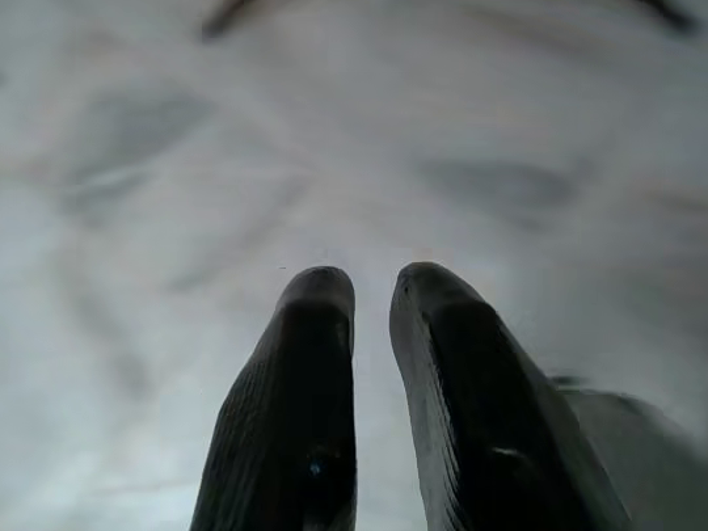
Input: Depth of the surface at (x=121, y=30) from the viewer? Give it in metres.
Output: Around 0.819 metres
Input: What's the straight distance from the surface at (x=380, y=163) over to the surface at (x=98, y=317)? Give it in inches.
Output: Around 18.8 inches
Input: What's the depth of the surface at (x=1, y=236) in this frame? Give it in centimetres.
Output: Around 80.1 centimetres
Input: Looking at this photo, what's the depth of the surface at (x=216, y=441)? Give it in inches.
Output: Around 2.6 inches
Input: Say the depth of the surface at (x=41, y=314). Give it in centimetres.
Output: Around 78.3 centimetres
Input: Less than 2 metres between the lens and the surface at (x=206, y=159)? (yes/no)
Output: Yes
